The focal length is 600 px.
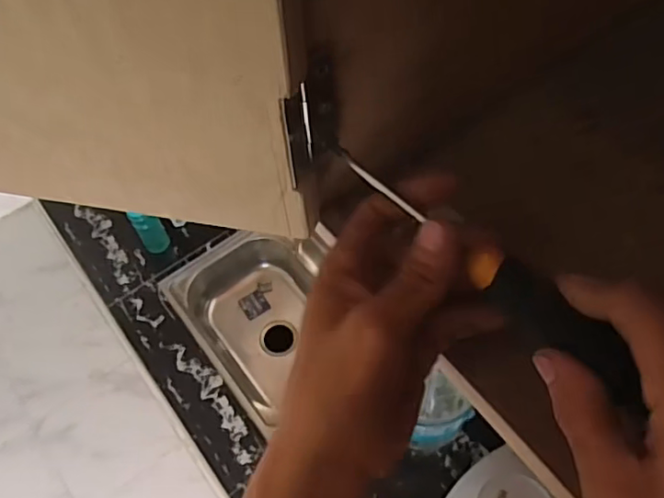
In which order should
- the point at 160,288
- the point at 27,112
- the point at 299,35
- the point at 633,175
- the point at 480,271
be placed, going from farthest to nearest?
the point at 160,288
the point at 633,175
the point at 27,112
the point at 480,271
the point at 299,35

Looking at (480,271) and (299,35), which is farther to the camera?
(480,271)

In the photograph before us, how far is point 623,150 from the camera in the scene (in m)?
0.389

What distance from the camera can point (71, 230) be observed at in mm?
1849

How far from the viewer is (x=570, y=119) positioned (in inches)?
15.86

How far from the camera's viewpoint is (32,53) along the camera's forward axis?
0.261 metres

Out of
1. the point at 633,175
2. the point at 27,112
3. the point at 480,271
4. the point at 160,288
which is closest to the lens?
the point at 480,271

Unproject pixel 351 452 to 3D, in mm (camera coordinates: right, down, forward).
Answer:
(9, 88, 258)

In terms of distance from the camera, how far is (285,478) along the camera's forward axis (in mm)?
267

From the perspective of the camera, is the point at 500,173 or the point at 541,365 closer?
the point at 541,365

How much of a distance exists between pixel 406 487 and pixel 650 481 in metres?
1.300

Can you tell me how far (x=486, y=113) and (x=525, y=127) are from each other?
2.7 centimetres

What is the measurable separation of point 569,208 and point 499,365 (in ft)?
0.385

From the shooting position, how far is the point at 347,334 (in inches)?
10.08

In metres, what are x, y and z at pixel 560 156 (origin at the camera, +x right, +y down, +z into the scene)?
(0.148, -0.060, 0.387)

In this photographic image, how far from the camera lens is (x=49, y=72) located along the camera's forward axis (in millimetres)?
269

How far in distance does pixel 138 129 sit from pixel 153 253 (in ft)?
5.232

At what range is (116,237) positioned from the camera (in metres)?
1.871

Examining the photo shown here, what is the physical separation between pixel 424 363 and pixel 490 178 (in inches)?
5.31

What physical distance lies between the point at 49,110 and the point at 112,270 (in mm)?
1581

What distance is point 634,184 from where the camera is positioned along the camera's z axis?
0.371 m

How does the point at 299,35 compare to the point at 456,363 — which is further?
the point at 456,363

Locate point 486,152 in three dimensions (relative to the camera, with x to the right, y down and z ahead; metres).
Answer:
(0.101, -0.063, 0.390)
